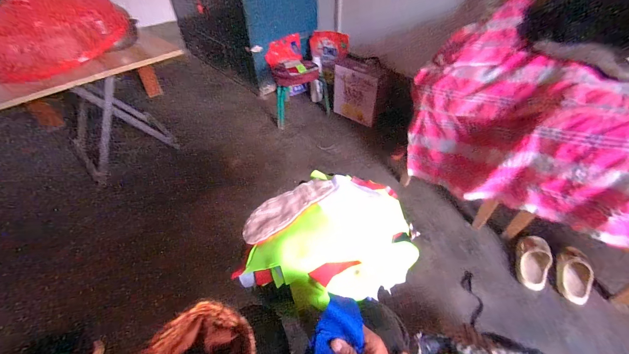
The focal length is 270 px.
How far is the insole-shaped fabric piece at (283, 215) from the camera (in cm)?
56.8
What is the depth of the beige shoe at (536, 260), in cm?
100.9
